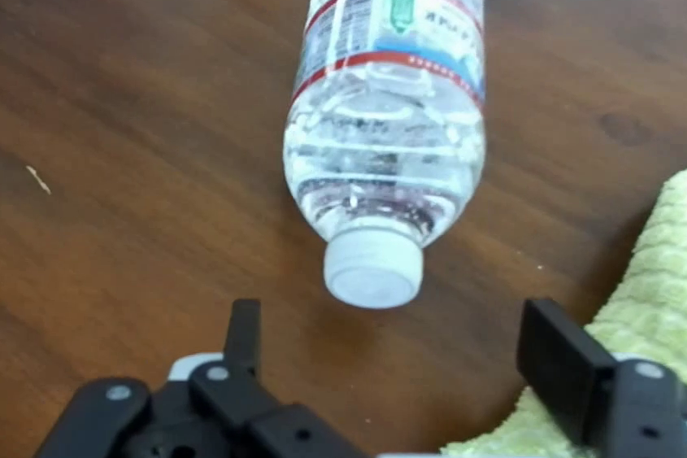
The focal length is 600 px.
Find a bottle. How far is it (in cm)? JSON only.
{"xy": [386, 133], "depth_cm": 16.5}
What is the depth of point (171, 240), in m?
0.21
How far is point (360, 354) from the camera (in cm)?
19.5
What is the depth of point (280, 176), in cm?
22.8
